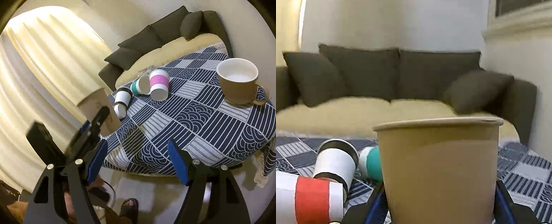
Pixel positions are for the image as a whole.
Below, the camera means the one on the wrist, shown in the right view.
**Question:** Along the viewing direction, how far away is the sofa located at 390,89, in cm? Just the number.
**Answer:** 138.0

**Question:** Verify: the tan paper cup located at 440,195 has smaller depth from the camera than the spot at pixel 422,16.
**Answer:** yes

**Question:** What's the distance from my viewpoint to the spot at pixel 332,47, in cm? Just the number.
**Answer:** 132.3

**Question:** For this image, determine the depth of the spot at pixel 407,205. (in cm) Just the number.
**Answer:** 8.8

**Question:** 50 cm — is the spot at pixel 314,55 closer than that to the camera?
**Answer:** no

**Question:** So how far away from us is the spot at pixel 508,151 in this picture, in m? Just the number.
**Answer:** 0.534

